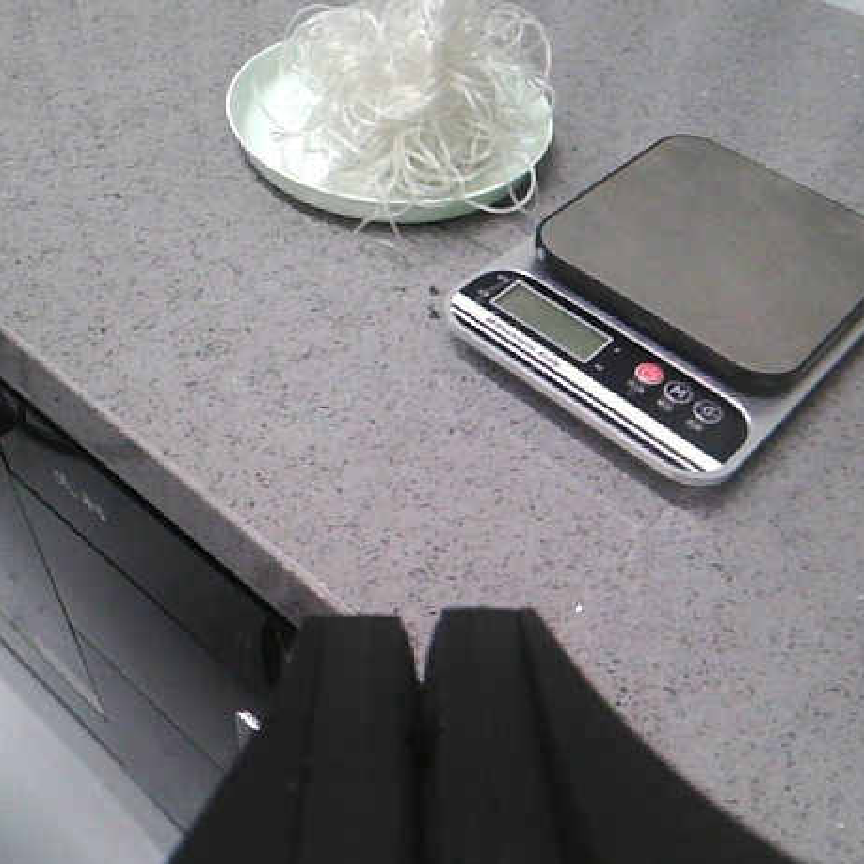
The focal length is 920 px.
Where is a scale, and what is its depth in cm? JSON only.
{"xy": [678, 305], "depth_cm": 40.9}
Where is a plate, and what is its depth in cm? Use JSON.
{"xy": [268, 102], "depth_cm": 53.7}
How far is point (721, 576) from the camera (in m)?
0.362
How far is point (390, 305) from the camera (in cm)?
44.7
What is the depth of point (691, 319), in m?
0.404
